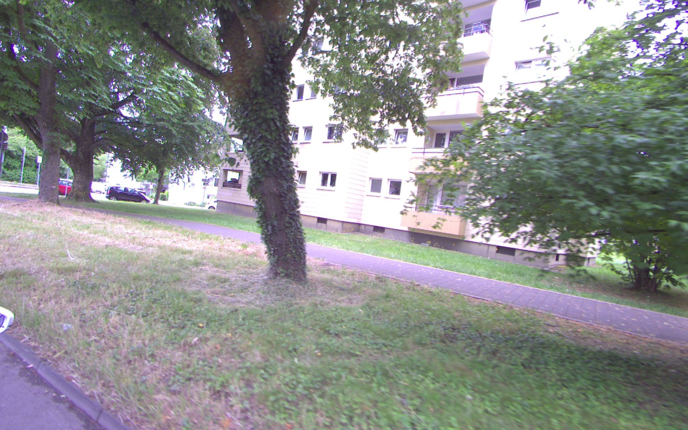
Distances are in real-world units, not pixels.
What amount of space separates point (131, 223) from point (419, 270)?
9.72 metres

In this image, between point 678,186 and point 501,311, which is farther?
point 501,311

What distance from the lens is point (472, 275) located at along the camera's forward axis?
931 centimetres

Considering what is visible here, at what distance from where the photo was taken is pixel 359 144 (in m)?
9.55

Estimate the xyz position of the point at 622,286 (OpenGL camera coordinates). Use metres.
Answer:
(8.63, -1.84, -11.00)

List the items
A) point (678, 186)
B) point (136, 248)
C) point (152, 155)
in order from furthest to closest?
1. point (152, 155)
2. point (136, 248)
3. point (678, 186)

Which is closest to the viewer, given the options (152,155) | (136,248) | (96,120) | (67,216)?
(136,248)

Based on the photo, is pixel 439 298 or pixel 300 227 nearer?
pixel 300 227

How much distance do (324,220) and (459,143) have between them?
16.7 m

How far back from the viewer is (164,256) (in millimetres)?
6643

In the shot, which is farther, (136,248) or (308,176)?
(308,176)

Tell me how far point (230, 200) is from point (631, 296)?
24.1 m

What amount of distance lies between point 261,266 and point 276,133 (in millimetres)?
2988

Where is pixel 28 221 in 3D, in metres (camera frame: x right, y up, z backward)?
(-7.90, 0.06, -8.82)

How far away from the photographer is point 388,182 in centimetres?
1943

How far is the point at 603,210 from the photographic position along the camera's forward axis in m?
2.72

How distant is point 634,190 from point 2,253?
8.24 meters

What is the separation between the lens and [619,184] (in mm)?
2535

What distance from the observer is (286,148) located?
514 centimetres

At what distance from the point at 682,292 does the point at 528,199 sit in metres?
12.0

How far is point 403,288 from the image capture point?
21.8ft

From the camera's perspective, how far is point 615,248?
15.4 ft

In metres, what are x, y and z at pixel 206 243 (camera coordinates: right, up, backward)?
(-3.73, -0.50, -9.51)
